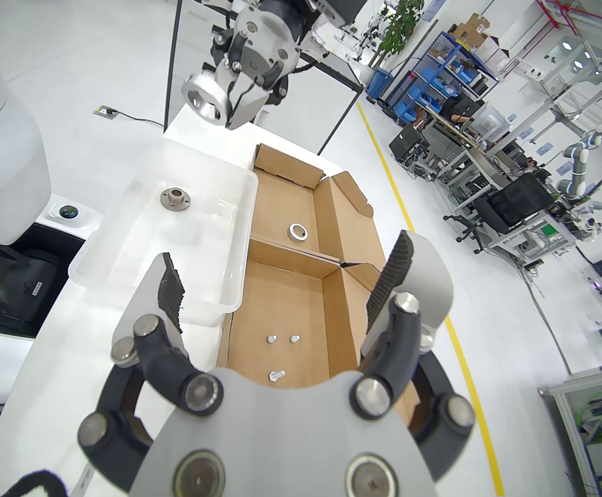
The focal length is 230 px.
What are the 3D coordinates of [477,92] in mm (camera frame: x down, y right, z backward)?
(-3366, 4267, -4769)

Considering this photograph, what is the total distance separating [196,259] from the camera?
0.414 m

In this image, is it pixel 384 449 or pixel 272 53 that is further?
pixel 272 53

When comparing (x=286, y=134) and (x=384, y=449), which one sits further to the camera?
(x=286, y=134)

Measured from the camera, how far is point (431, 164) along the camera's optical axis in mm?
4101

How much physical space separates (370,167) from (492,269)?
2.134 meters

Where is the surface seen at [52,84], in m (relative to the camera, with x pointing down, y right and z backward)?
(-1.017, -1.541, -1.340)

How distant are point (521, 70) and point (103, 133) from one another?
24.635 feet

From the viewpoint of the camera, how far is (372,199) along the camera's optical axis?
2501 millimetres

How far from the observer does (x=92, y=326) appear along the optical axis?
11.56 inches

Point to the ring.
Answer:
(210, 113)

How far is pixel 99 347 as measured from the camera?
0.934ft

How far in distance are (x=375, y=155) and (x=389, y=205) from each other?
1.148 m

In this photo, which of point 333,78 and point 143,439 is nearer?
point 143,439

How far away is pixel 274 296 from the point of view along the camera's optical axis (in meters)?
0.443

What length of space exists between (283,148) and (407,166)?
3.542 m

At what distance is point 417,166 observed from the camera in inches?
147.80

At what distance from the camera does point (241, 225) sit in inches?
16.93
